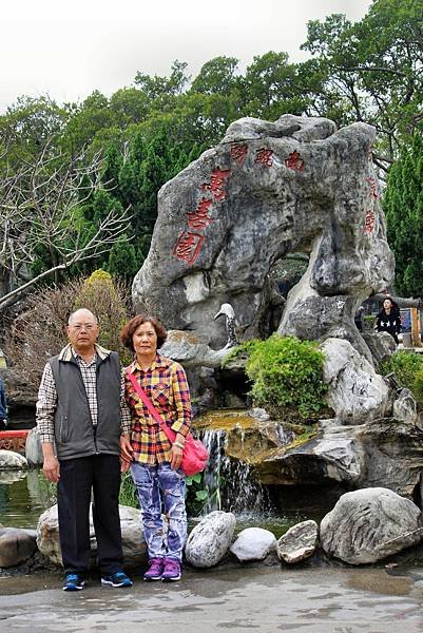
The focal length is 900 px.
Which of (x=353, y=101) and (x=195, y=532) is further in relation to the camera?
(x=353, y=101)

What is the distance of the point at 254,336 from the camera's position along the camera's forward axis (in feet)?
37.1

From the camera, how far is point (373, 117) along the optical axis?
2933cm

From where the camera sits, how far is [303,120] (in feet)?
37.5

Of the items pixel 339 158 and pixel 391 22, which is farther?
pixel 391 22

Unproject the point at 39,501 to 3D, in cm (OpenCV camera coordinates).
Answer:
(-174, 187, 911)

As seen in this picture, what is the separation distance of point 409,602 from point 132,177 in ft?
53.9

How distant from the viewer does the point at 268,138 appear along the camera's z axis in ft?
35.6

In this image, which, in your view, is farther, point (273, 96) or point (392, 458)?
point (273, 96)

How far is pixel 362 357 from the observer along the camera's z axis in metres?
10.1

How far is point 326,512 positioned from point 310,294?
11.1 ft

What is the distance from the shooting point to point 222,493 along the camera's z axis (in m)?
8.49

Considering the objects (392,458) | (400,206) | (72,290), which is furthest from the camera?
(400,206)

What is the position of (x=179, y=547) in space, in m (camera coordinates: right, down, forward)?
(-0.19, 1.35, 5.28)

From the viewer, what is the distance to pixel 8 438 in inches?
542

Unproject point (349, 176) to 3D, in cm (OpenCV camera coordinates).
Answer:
(169, -171, 1102)

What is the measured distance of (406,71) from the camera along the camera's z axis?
28.0m

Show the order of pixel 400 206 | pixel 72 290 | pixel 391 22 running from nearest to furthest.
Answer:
pixel 72 290, pixel 400 206, pixel 391 22

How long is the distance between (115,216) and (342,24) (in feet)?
46.2

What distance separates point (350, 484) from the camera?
808cm

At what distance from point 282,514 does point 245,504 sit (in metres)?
0.36

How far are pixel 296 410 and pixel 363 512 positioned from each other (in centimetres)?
359

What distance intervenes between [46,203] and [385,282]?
29.9ft
